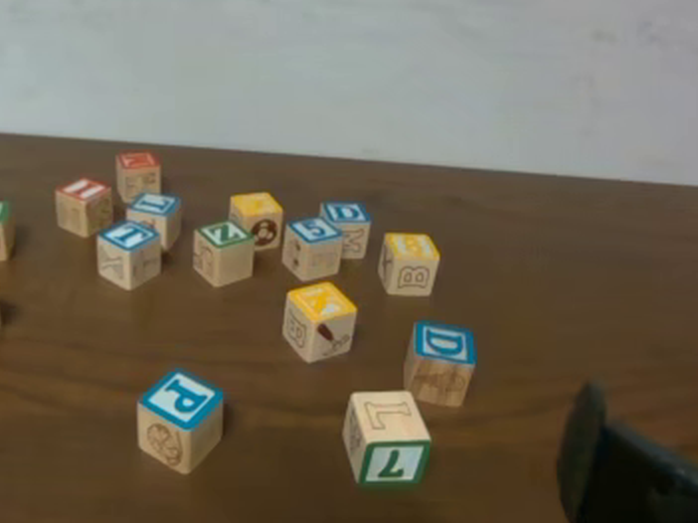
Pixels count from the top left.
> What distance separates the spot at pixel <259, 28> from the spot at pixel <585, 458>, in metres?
0.525
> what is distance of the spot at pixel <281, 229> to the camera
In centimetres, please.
49.3
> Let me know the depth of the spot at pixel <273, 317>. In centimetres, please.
40.0
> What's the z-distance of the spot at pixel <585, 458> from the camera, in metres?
0.098
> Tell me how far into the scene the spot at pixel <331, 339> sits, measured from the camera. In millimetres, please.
370
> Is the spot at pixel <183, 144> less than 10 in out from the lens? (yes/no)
No
